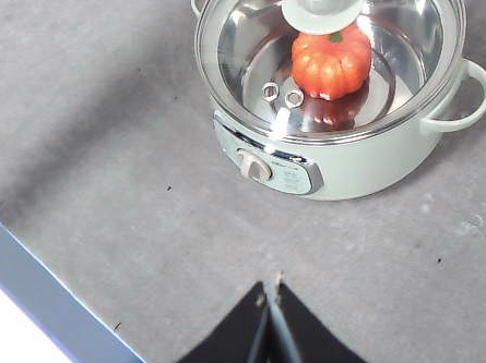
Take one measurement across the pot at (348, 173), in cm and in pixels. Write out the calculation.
Physical span: about 23.2 cm
Edge pixels: (212, 106), (466, 16)
Apparent span = sqrt((466 - 212)^2 + (106 - 16)^2) = 269 px
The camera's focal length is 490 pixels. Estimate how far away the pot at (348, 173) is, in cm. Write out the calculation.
Distance from the camera = focal length * physical span / apparent span = 490 * 23.2 / 269 = 42.3 cm
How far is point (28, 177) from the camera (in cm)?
59.7
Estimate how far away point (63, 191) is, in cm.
58.1
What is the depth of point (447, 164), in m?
0.521
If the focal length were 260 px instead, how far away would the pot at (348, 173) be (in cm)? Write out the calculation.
Distance from the camera = focal length * physical span / apparent span = 260 * 23.2 / 269 = 22.4 cm
